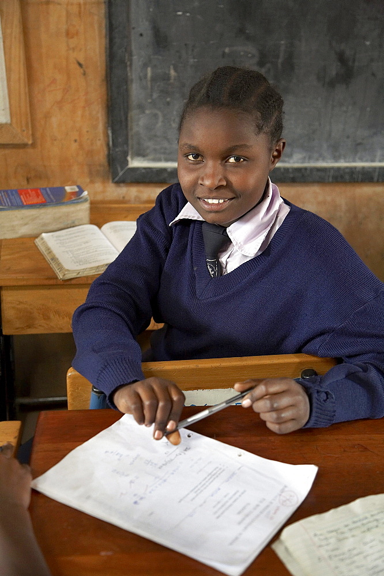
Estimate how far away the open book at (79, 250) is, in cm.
179.4
